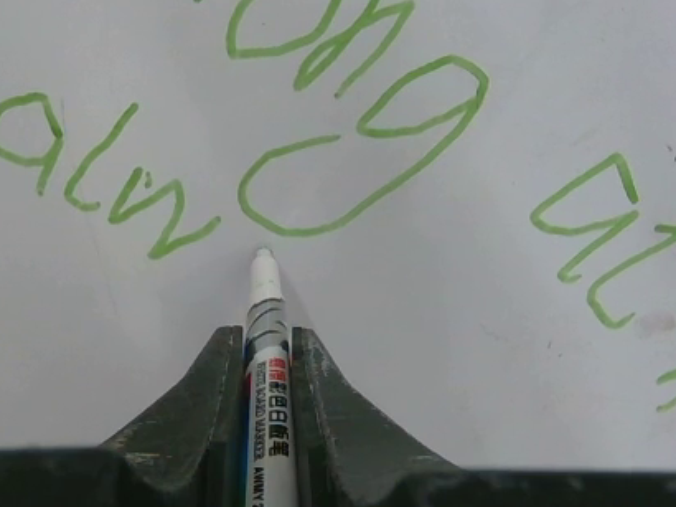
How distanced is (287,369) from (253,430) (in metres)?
0.023

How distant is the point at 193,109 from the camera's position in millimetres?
174

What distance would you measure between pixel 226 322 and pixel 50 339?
0.061m

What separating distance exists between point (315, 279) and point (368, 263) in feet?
0.054

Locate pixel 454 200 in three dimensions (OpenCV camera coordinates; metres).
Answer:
(0.031, -0.014, 0.181)

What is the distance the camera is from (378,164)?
17.8 cm

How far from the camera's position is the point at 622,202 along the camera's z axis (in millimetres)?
178

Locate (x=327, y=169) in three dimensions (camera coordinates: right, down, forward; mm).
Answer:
(-3, -23, 179)

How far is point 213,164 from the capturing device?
180mm

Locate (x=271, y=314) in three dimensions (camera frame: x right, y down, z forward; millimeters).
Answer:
(-16, 14, 150)

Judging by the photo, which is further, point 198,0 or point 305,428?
point 198,0

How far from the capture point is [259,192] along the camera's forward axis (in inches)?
7.20

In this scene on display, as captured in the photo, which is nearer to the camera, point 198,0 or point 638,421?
point 198,0

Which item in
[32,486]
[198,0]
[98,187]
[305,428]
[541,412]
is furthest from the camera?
[541,412]

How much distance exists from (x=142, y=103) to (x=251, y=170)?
3.5 centimetres

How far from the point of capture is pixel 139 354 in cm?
20.6

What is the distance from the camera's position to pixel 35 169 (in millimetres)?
183

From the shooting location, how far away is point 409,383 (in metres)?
0.204

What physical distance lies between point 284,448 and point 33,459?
77 mm

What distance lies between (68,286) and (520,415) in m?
0.147

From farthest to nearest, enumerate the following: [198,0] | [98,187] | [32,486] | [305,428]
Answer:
[98,187]
[198,0]
[305,428]
[32,486]

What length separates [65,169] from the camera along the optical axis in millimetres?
183

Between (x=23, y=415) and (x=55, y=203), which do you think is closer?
(x=55, y=203)
